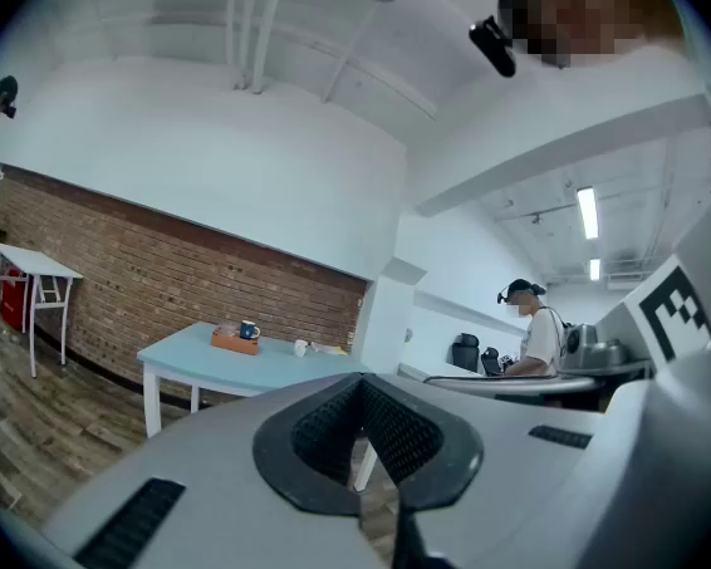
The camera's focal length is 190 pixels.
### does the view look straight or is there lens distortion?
it's a wide fisheye-style view, with curved lines and dark corners.

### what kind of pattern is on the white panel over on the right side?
black and white blocky squares

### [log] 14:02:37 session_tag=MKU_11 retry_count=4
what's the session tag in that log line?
the session tag is MKU_11.

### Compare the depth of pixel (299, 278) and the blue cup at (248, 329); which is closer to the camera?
The blue cup at (248, 329).

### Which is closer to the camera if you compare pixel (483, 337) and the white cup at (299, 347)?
The white cup at (299, 347).

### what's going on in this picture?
a gripper points into a bright room with a light blue table holding a few items, while a person in a cap stands working off to the right.

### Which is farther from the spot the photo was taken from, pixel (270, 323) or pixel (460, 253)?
Pixel (460, 253).

